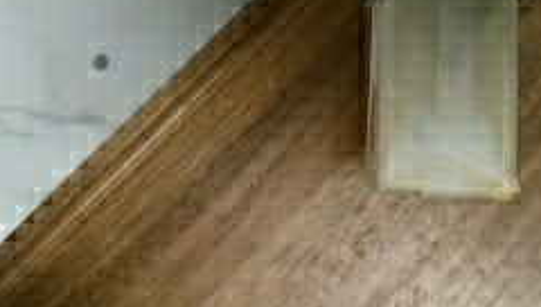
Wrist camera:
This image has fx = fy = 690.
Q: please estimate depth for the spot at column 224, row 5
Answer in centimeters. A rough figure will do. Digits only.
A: 26
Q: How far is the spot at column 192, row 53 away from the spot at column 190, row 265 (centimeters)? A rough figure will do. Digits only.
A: 8
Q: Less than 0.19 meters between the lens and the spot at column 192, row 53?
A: no
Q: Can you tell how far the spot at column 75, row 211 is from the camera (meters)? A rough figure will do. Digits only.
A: 0.25
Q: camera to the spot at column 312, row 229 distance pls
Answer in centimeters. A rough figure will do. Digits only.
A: 24
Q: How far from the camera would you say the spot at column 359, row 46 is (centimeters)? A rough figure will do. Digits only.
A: 24
